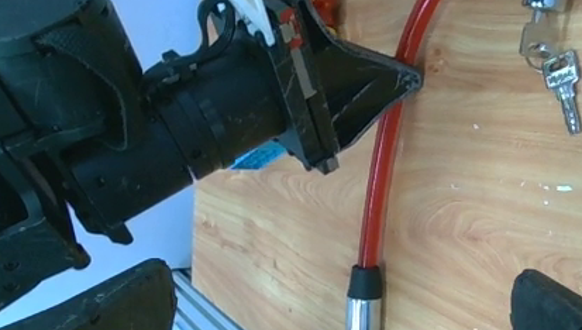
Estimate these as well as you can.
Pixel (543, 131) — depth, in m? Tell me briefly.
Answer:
The distance between the lens and pixel (543, 131) is 0.301 meters.
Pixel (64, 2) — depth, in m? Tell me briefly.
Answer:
The distance between the lens and pixel (64, 2) is 0.244 meters.
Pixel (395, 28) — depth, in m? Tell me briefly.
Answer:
The distance between the lens and pixel (395, 28) is 0.409 meters.
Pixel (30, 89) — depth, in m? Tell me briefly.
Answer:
The distance between the lens and pixel (30, 89) is 0.254 meters.
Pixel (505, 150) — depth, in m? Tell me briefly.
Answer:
The distance between the lens and pixel (505, 150) is 0.324 meters.
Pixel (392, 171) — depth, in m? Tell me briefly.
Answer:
The distance between the lens and pixel (392, 171) is 0.410 meters.
